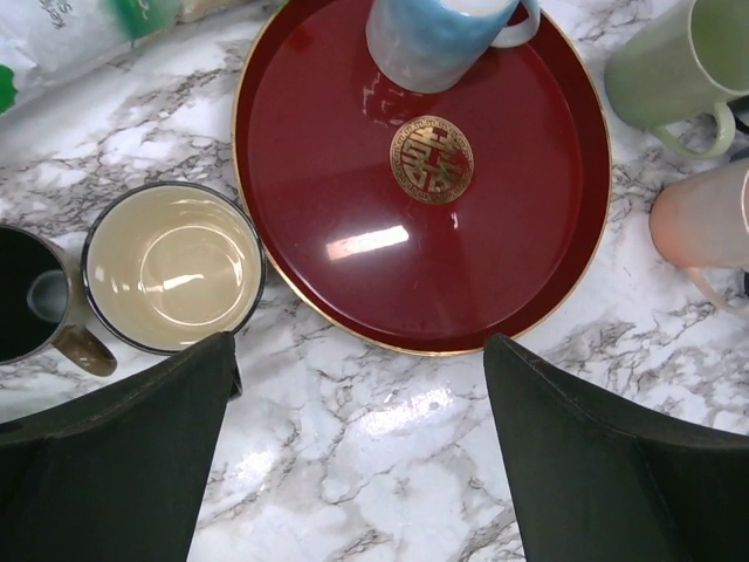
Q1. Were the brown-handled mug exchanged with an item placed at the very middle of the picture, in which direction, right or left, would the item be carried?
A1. left

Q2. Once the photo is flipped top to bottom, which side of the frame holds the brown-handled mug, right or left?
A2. left

